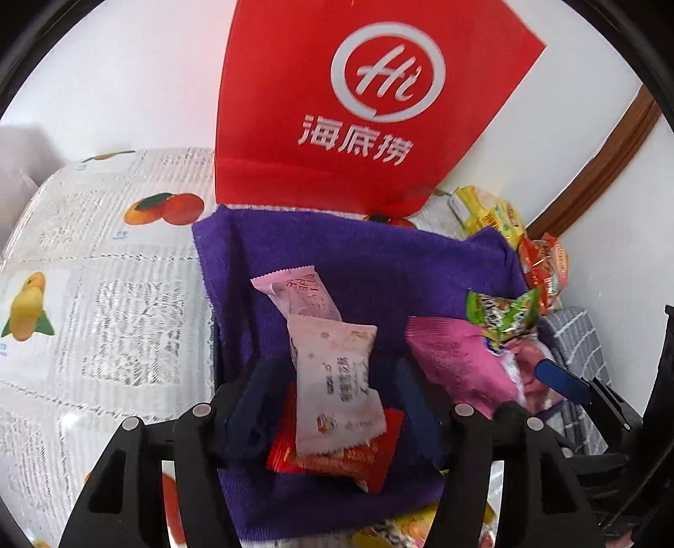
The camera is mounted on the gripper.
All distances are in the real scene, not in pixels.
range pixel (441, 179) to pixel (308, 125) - 14.8 centimetres
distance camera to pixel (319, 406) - 12.1 centimetres
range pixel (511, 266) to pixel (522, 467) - 29.0 centimetres
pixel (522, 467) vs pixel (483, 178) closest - pixel (522, 467)
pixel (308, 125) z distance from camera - 16.4 centimetres
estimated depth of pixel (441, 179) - 23.4 centimetres
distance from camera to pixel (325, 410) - 12.1 centimetres
